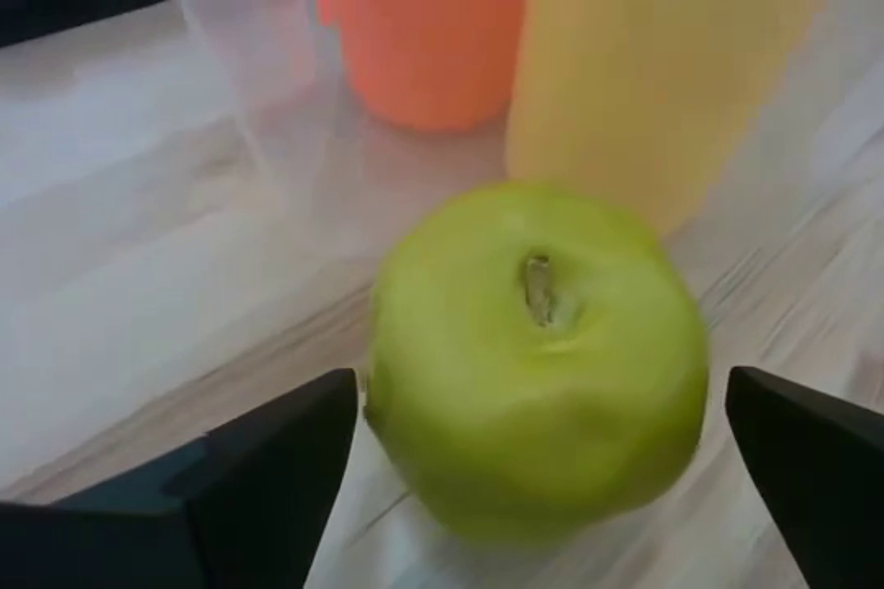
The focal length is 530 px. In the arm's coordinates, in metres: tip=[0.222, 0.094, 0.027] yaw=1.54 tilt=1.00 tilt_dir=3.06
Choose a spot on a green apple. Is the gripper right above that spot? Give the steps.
Green apple: at (539, 378)
Going straight down, the gripper lands at: (549, 392)
Offset right in the picture ≈ -0.006 m
Offset up in the picture ≈ -0.011 m, ignoring height (the point only appears above the landing spot because of the viewpoint)
Picture right, in the arm's axes = (cos(yaw), sin(yaw)) = (cos(1.54), sin(1.54)) = (0.031, 1.000)
Picture up, in the arm's axes = (-sin(yaw), cos(yaw)) = (-1.000, 0.031)
Move = offset right × picture right + offset up × picture up = -0.006 × (0.031, 1.000) + (-0.011) × (-1.000, 0.031) = (0.011, -0.006) m
Goal = tip + move = (0.222, 0.094) + (0.011, -0.006) = (0.233, 0.088) m
Distance to move = √(0.011² + (-0.006)²) = 0.013 m
Lined up (within 0.02 m)? 0.013 < 0.02, so yes
